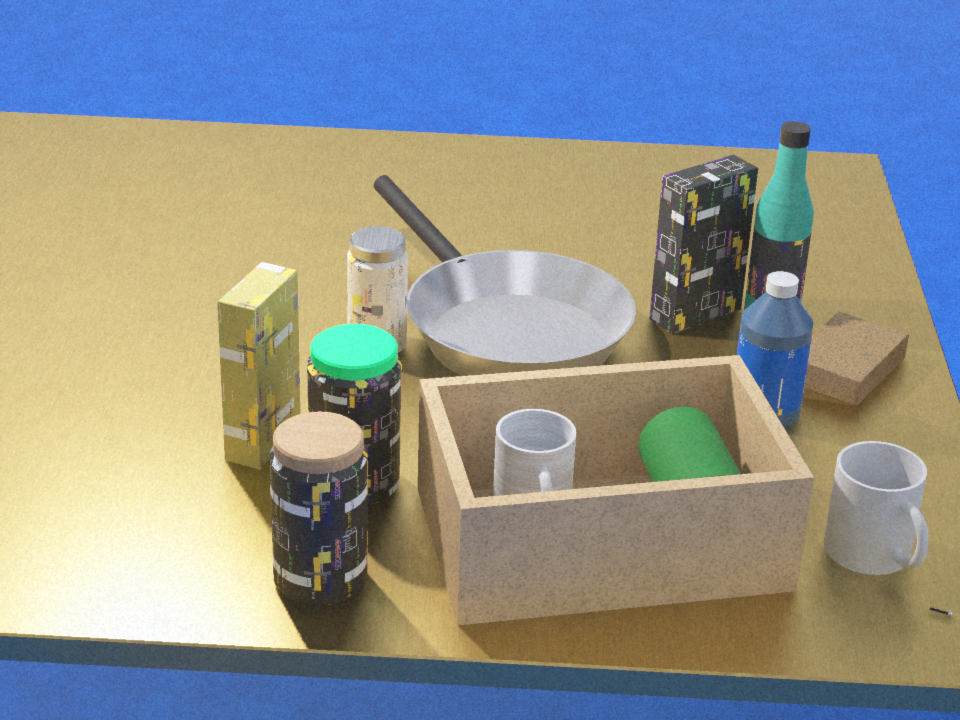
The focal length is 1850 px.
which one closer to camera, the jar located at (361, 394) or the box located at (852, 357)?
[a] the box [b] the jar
b
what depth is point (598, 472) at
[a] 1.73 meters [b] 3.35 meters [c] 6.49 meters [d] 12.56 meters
a
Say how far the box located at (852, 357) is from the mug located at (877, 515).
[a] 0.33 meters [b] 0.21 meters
a
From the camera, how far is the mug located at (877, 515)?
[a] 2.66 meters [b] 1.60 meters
b
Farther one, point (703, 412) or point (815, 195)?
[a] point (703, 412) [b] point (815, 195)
b
